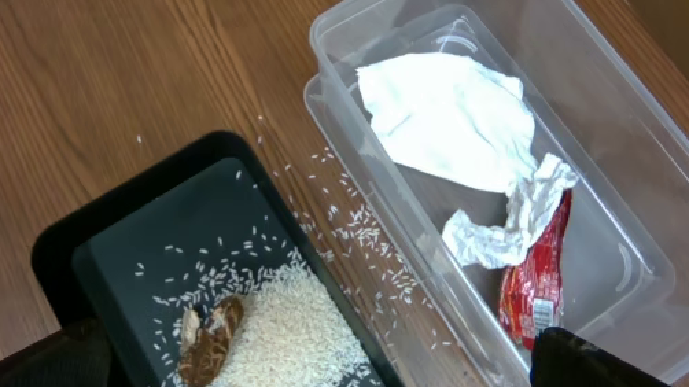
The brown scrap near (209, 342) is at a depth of 337 millimetres.
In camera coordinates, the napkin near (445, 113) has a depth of 397 millimetres.
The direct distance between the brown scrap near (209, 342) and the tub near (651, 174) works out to 374 millimetres.
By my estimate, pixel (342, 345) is 361 millimetres from the camera.
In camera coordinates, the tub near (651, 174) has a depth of 368 millimetres.
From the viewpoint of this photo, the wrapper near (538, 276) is 369 millimetres away.
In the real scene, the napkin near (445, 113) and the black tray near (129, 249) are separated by 296 millimetres, point to point.
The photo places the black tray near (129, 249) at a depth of 366 millimetres.
